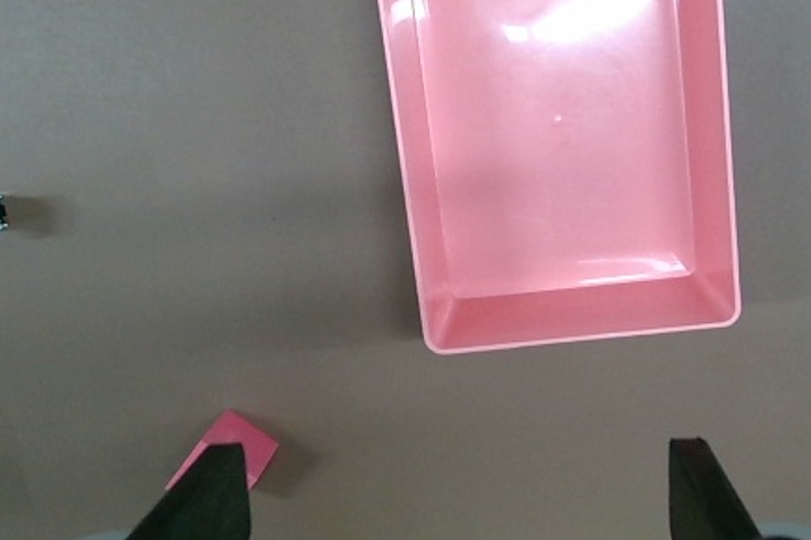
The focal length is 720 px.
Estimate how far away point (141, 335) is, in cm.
66.3
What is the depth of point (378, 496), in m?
0.685
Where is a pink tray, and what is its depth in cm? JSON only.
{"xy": [552, 30], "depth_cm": 60.4}
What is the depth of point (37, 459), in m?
0.689
